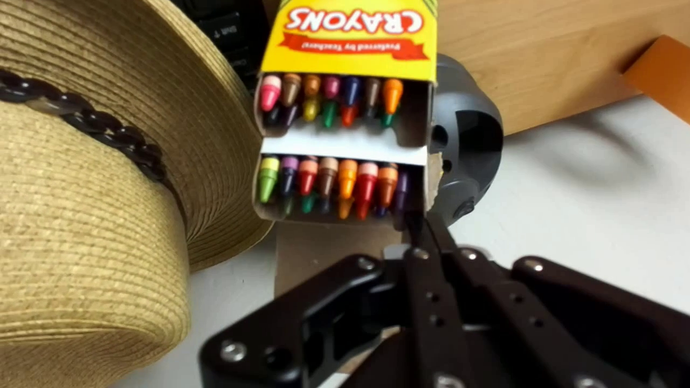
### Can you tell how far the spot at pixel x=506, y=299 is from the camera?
About 9.6 cm.

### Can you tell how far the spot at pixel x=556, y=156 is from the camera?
About 47.0 cm.

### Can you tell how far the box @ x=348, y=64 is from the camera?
About 14.8 cm.

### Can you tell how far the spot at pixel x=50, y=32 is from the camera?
About 16.4 cm.

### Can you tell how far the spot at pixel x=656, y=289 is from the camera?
About 37.2 cm.

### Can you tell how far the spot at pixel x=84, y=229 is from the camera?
About 14.8 cm.

